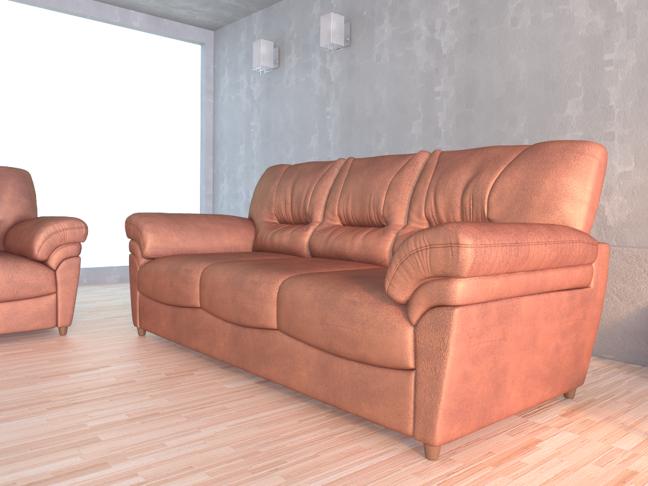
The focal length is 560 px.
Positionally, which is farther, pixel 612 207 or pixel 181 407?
pixel 612 207

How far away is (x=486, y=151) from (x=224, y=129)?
3.70 m

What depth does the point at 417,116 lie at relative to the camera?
12.2 ft

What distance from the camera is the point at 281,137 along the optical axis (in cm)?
484

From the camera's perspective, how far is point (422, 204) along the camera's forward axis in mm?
2388

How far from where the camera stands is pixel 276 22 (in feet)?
15.9

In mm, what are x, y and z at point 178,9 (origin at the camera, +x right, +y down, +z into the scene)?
(-1310, -2099, 5038)

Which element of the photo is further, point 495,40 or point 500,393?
point 495,40

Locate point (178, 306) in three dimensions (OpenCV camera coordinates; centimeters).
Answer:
(-68, 30, 262)

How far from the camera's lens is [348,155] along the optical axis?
4.22 meters

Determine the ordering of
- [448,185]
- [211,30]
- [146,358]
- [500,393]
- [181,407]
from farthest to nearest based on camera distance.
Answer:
[211,30]
[146,358]
[448,185]
[181,407]
[500,393]

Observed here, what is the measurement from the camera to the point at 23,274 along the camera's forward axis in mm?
2770

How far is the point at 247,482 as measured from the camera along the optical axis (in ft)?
4.58

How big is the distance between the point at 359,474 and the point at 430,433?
220 mm

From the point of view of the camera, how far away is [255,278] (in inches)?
83.5

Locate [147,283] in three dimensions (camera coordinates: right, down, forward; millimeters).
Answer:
(-876, 199, 2778)

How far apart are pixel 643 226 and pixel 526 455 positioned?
1.63 m

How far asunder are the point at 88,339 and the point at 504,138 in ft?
8.31

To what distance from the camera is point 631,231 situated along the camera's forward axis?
2741 millimetres

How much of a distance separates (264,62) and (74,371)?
325 cm

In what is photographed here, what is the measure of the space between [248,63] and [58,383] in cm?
376

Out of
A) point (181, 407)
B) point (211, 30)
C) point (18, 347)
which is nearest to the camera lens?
point (181, 407)

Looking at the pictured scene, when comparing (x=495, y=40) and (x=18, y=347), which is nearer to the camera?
(x=18, y=347)
